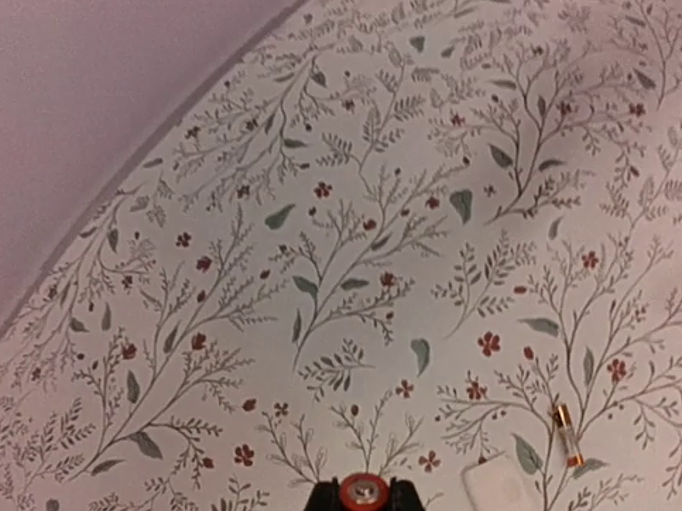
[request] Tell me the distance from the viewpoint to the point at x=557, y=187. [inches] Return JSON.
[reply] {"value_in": 14.7}
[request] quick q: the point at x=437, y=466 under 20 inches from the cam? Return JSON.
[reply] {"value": true}
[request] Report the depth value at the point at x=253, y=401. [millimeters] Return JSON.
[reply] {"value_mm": 353}
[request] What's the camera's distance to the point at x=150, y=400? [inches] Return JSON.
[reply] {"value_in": 14.7}
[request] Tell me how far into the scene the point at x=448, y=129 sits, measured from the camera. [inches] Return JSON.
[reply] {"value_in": 17.0}
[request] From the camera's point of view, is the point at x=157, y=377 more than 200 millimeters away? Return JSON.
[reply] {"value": true}
